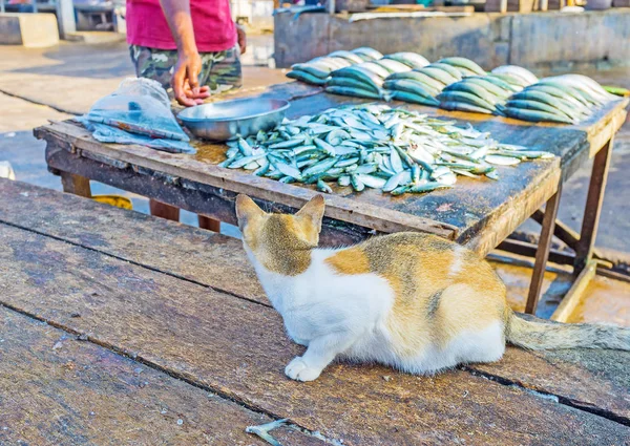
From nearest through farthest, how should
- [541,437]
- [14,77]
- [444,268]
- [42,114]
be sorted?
1. [541,437]
2. [444,268]
3. [42,114]
4. [14,77]

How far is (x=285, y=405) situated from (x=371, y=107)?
298 centimetres

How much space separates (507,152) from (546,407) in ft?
6.99

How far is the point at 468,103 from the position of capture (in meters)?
4.71

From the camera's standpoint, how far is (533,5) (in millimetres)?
13383

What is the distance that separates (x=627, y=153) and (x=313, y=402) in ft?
27.9

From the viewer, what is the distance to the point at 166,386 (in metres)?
1.78

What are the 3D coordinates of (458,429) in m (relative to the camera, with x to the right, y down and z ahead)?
(0.39, 0.56, 1.62)

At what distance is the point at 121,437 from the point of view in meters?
1.57

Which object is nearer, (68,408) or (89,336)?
(68,408)

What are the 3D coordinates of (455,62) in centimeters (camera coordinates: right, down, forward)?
(130, -149, 554)

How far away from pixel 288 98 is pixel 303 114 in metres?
0.64

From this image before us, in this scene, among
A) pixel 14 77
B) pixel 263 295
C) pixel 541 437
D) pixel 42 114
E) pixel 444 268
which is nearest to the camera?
pixel 541 437

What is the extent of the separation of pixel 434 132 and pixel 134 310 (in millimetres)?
2376

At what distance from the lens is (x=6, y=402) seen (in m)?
1.69

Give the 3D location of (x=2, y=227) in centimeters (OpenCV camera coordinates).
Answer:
(-156, 2, 298)

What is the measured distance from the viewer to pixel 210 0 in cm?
445

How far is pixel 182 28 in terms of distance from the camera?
3951mm

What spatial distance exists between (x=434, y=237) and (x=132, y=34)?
10.6 ft

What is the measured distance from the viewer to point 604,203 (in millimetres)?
7191

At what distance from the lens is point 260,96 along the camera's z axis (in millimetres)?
5133

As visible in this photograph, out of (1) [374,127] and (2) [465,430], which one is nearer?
(2) [465,430]

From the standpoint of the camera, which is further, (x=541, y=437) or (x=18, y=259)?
(x=18, y=259)
